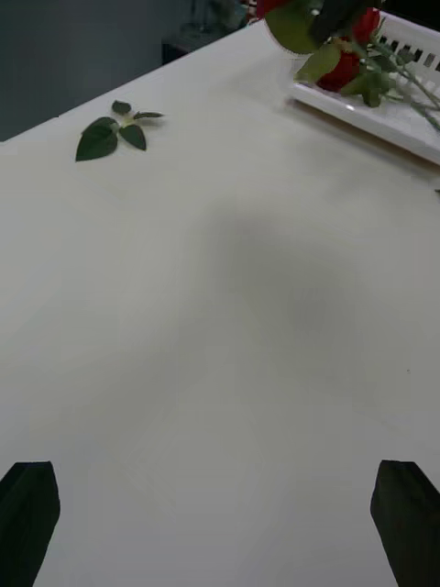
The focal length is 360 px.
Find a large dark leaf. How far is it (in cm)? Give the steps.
Pixel: (95, 141)
Edge pixels: (79, 143), (116, 143)
Apparent size = 116 - 79 = 37 px
True size ≈ 5.1 cm
Distance = focal length * true size / apparent size = 360 * 5.1 / 37 = 49.6 cm
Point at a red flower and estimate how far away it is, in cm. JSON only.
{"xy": [347, 68], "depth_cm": 65.5}
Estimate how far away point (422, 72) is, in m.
0.717
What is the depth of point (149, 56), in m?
2.344
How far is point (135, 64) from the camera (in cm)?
225.3
